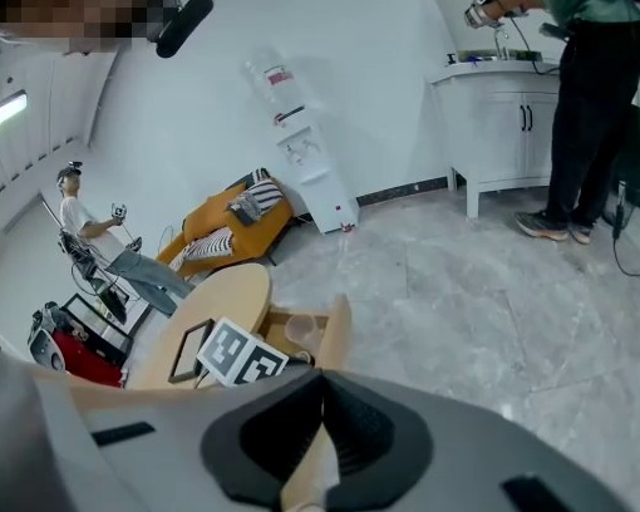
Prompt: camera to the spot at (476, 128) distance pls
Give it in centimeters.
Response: 65.2 cm

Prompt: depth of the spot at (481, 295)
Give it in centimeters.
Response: 58.4 cm

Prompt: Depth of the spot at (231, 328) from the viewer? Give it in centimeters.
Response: 21.0 cm

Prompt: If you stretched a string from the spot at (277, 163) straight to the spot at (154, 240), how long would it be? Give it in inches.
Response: 106.2 in

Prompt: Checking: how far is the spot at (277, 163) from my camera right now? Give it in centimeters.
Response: 150.5 cm

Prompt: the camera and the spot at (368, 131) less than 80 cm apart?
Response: No

